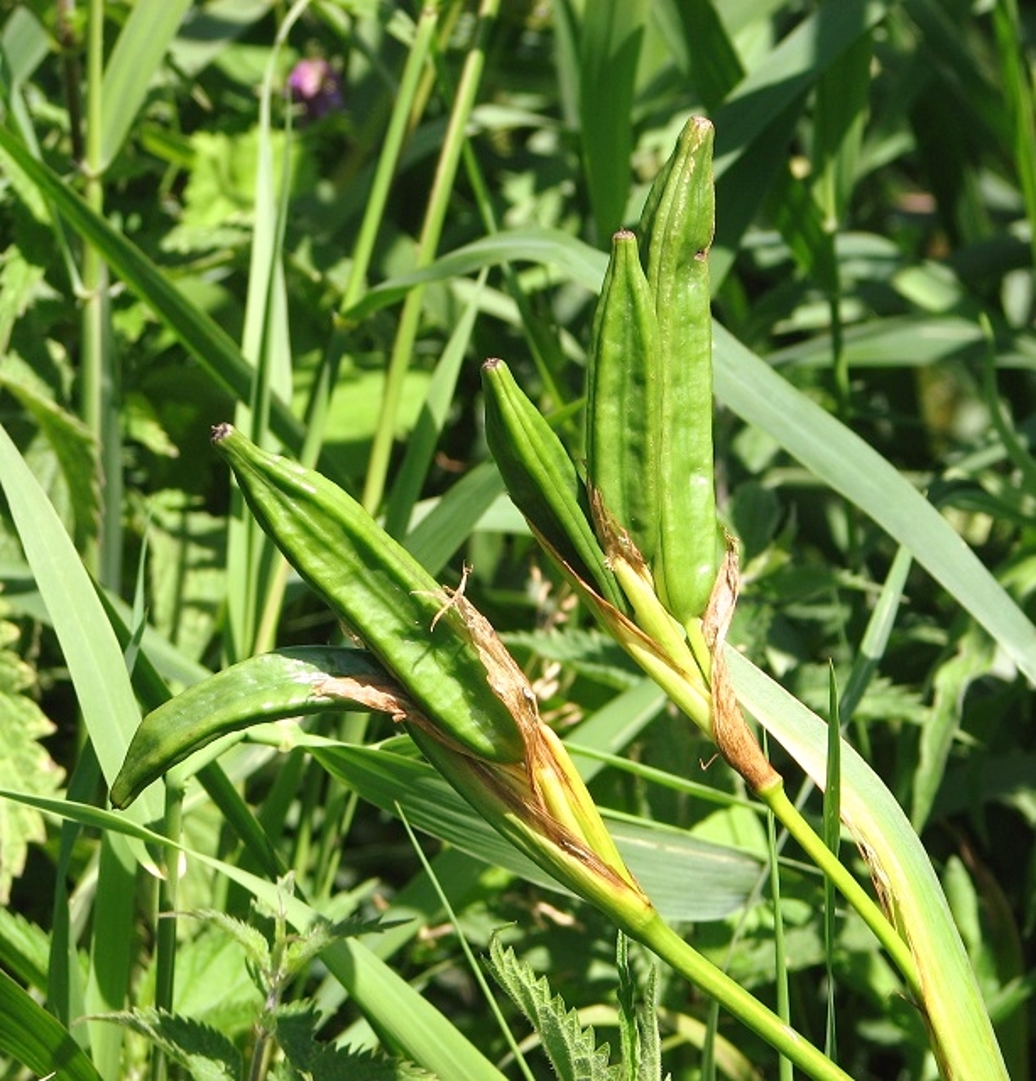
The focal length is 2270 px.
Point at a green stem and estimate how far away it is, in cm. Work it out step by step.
Location: (844, 882)
Edges: (768, 787), (923, 1000)
Size in the image = √((923 - 768)² + (1000 - 787)²) = 263 px
True size ≈ 3.9 cm
Distance = focal length · true size / size in the image = 2270 · 3.9 / 263 = 33.7 cm
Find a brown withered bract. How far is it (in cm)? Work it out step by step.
Location: (722, 684)
Edges: (729, 536), (752, 789)
Size in the image = √((752 - 729)² + (789 - 536)²) = 254 px
True size ≈ 3.8 cm
Distance = focal length · true size / size in the image = 2270 · 3.8 / 254 = 34.0 cm
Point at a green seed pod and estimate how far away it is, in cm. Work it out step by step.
Location: (681, 370)
Edges: (687, 619), (692, 117)
Size in the image = √((692 - 687)² + (619 - 117)²) = 502 px
True size ≈ 7.4 cm
Distance = focal length · true size / size in the image = 2270 · 7.4 / 502 = 33.5 cm
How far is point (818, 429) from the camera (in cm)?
49.3
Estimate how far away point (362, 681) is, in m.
0.330
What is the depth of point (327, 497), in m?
0.321
